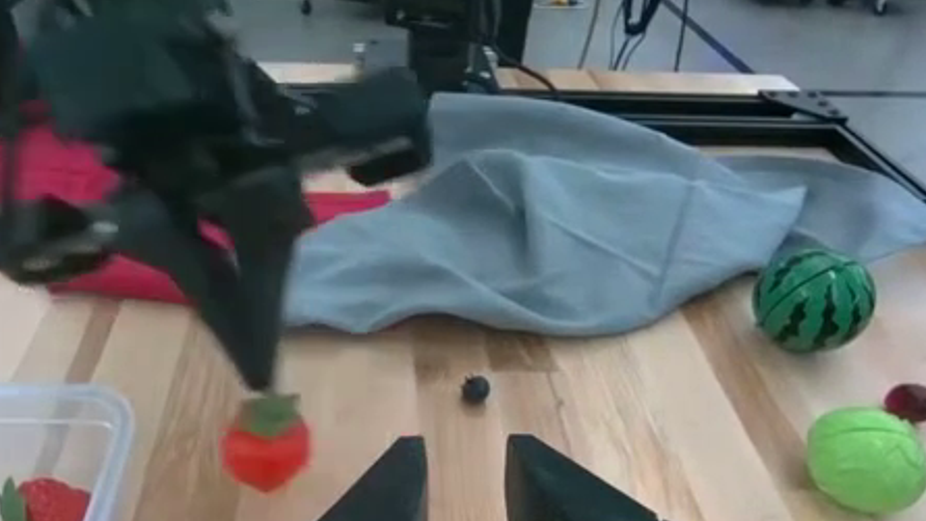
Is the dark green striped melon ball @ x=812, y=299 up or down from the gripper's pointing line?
down
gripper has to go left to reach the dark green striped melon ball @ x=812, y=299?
no
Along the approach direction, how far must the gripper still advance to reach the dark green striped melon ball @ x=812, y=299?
26.1 cm
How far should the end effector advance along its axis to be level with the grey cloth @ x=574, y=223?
35.7 cm
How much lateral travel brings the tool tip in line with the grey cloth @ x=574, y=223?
right: 10.3 cm
